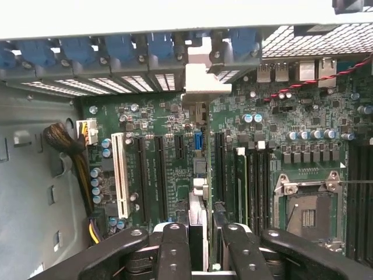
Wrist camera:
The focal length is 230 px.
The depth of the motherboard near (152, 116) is 9.2in.
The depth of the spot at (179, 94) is 9.2in.
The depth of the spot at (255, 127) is 9.4in.
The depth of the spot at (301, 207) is 9.7in.
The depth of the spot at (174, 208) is 9.6in.
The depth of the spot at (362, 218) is 9.9in.
